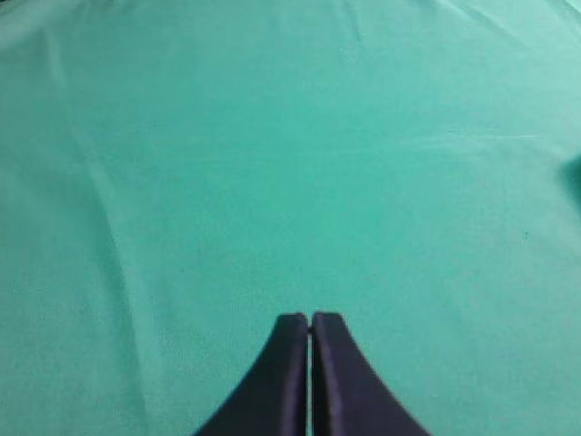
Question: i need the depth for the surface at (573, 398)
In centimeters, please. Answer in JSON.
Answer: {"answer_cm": 24.6}

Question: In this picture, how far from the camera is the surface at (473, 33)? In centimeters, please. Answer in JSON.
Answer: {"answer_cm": 50.3}

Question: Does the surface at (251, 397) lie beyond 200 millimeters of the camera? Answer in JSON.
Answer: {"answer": false}

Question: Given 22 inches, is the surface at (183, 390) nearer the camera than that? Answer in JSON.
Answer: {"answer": true}

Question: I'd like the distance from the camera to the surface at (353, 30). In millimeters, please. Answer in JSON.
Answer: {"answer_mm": 516}

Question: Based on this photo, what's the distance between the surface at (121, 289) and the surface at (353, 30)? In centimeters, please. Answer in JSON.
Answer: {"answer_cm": 33.1}

